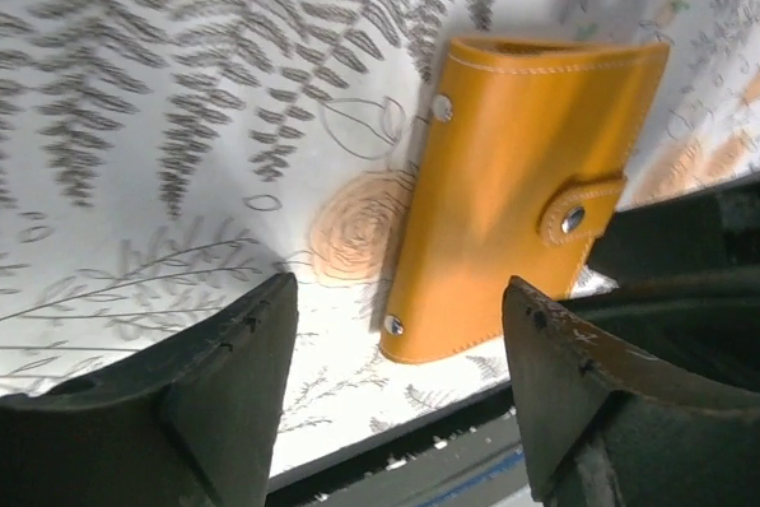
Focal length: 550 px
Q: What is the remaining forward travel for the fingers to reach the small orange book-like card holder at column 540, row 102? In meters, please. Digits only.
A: 0.026
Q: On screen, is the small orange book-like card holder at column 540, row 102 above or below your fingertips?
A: above
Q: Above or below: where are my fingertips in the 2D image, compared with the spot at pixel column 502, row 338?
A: above
